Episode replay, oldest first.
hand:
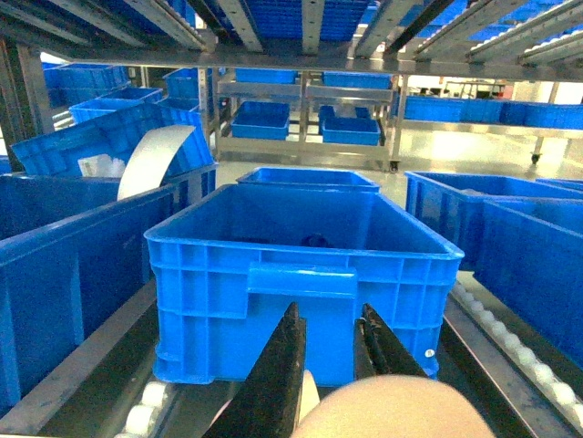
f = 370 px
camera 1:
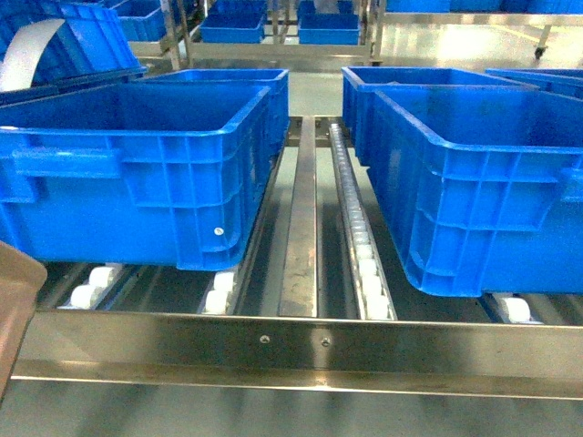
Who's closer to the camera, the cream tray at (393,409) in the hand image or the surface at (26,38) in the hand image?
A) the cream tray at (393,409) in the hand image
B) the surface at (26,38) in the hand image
A
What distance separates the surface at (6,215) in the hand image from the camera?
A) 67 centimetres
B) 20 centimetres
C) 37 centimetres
A
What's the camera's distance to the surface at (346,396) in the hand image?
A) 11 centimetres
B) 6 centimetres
B
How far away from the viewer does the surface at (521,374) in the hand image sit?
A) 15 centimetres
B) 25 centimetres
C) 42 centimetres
C
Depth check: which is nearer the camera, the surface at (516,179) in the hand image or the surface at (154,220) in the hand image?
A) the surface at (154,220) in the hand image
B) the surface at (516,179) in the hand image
A
